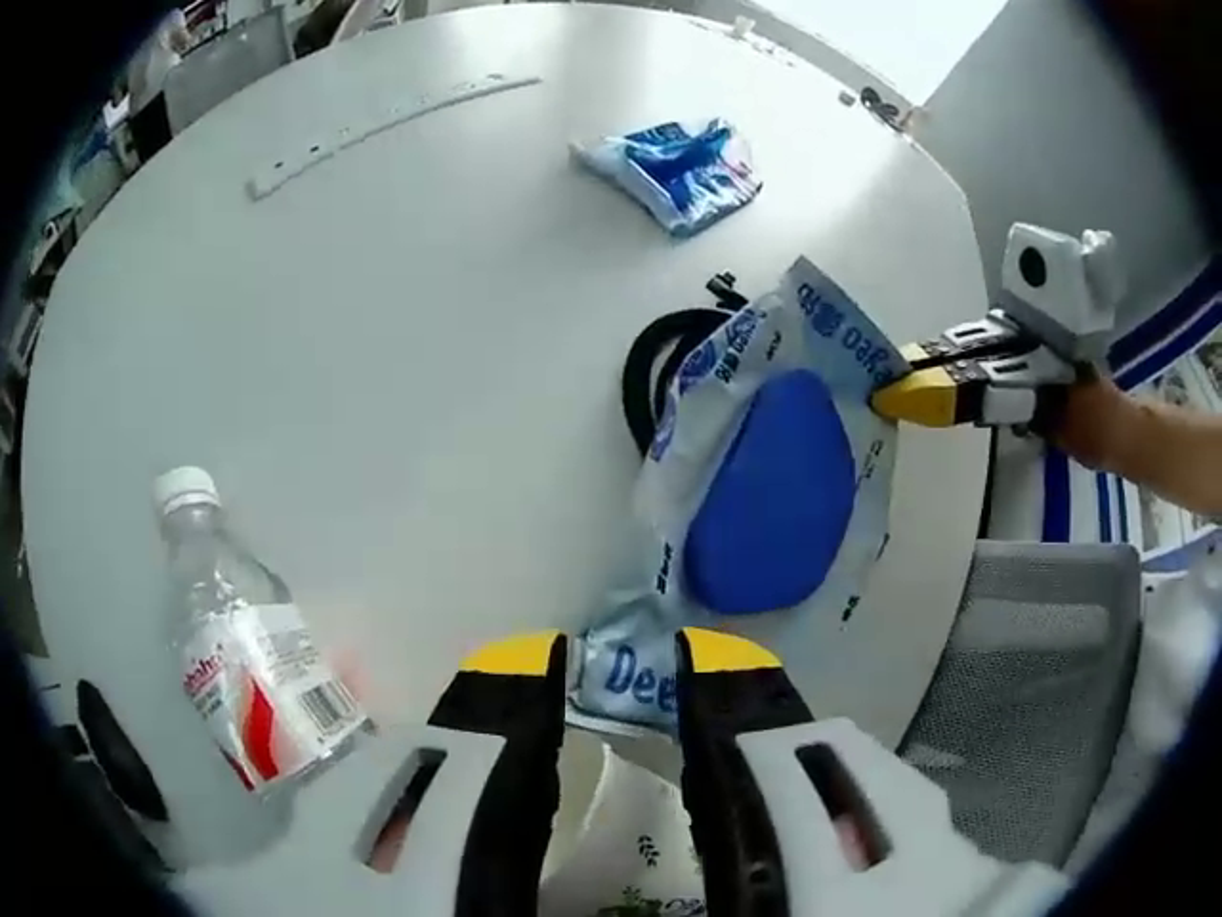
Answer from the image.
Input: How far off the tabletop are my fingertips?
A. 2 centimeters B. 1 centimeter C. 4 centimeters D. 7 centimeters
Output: A
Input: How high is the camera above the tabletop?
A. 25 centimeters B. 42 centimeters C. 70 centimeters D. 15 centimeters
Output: D
